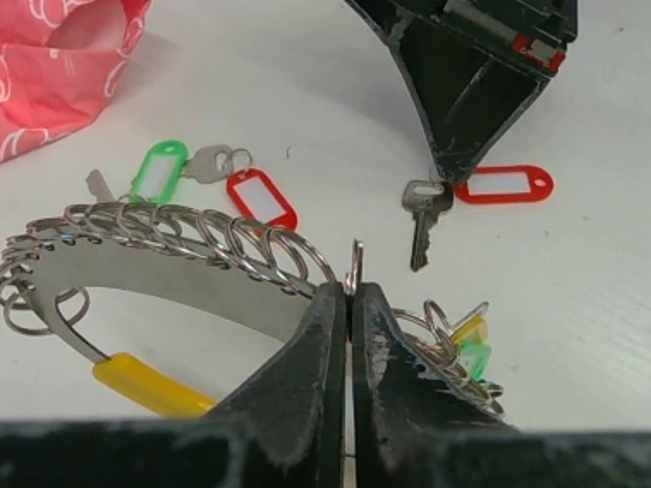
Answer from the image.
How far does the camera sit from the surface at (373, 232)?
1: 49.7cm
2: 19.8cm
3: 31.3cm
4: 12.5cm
3
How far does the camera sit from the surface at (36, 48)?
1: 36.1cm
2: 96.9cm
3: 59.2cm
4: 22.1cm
1
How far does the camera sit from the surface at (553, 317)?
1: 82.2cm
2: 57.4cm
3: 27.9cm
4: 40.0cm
3
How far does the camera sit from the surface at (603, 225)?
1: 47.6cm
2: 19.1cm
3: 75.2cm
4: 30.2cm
4
